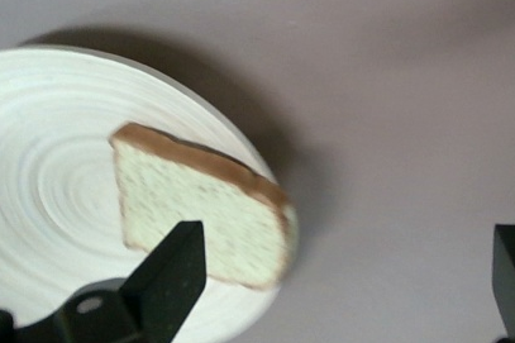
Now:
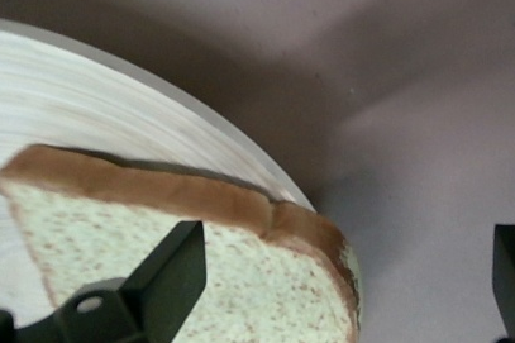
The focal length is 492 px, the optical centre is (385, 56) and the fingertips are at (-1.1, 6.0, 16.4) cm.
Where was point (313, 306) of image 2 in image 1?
[265, 235]
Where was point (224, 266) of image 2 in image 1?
[222, 205]
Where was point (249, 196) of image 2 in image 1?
[241, 169]
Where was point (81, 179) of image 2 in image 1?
[155, 146]
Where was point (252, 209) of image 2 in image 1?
[241, 176]
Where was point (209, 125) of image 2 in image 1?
[227, 129]
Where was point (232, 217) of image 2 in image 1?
[230, 178]
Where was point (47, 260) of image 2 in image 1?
[126, 187]
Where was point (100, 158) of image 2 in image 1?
[165, 136]
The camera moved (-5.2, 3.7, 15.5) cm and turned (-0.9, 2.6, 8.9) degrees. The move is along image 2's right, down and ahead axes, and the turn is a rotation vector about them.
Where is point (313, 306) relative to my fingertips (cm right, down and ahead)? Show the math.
Same point in image 1: (265, 235)
Lens distortion: small
Corrected for the turn = (265, 235) rotated by (0.9, -2.6, -8.9) degrees = (271, 246)
Parallax in y = 246 − 306 = -60 px
Pixels from centre = 246 − 56 = 190 px
Depth = (focal length × move down − pixels from centre × move ahead) ÷ parallax = (492 × 3.7 − 190 × 15.5) ÷ (-60) = (1820.4 − 2945) ÷ (-60) = -1124.6 ÷ (-60) = 18.7 cm
Right of the camera = (x − centre x) × depth ÷ focal length = (313 − 385) × 18.7 ÷ 492 = -2.7 cm
Down from the camera = (y − centre y) × depth ÷ focal length = (306 − 56) × 18.7 ÷ 492 = 9.5 cm
Offset = (right, down, depth) − fingertips = (-2.7, 9.5, 18.7) − (-1.1, 6.0, 16.4) = (-1.6, 3.5, 2.3) cm
If I closed now, would that point be between the fingertips? no
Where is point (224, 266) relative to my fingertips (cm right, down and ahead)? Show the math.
Same point in image 1: (222, 205)
Lens distortion: small
Corrected for the turn = (222, 205) rotated by (0.9, -2.6, -8.9) degrees = (223, 224)
Parallax in y = 224 − 266 = -42 px
Pixels from centre = 224 − 56 = 168 px
Depth = (focal length × move down − pixels from centre × move ahead) ÷ parallax = (492 × 3.7 − 168 × 15.5) ÷ (-42) = (1820.4 − 2604) ÷ (-42) = -783.6 ÷ (-42) = 18.7 cm
Right of the camera = (x − centre x) × depth ÷ focal length = (224 − 385) × 18.7 ÷ 492 = -6.1 cm
Down from the camera = (y − centre y) × depth ÷ focal length = (266 − 56) × 18.7 ÷ 492 = 8.0 cm
Offset = (right, down, depth) − fingertips = (-6.1, 8.0, 18.7) − (-1.1, 6.0, 16.4) = (-5.0, 2.0, 2.3) cm
If I closed now, would that point be between the fingertips? no
